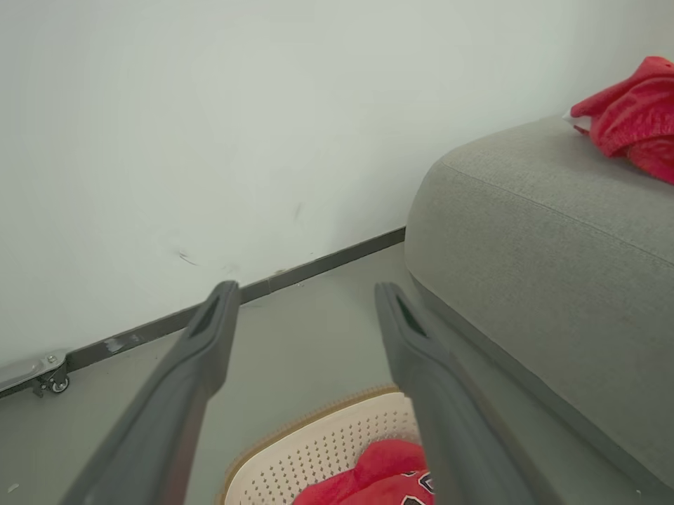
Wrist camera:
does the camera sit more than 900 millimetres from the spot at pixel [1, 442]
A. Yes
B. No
B
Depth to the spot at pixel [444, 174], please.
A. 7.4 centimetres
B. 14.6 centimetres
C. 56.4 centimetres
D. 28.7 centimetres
C
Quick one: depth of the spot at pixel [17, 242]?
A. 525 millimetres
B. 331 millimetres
A
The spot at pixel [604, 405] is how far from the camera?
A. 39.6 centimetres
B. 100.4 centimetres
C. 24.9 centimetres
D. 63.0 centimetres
A
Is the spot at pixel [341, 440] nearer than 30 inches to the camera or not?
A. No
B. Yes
B
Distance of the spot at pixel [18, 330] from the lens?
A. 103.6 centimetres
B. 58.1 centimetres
B
